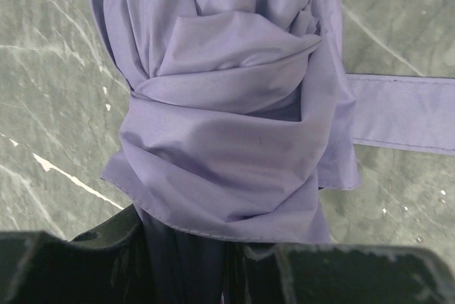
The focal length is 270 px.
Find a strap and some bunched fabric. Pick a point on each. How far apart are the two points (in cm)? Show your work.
Strap: at (414, 114), depth ≈ 11.1 cm
Bunched fabric: at (232, 126), depth ≈ 7.8 cm
Gap in the image plane ≈ 7.9 cm
Depth gap = 11.1 − 7.8 = 3.3 cm
Straight-line distance = √(gap in the image plane² + depth gap²) = √(7.9² + 3.3²) = 8.6 cm
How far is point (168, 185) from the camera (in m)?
0.081
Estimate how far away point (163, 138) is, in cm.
8.0
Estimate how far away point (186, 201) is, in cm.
8.1
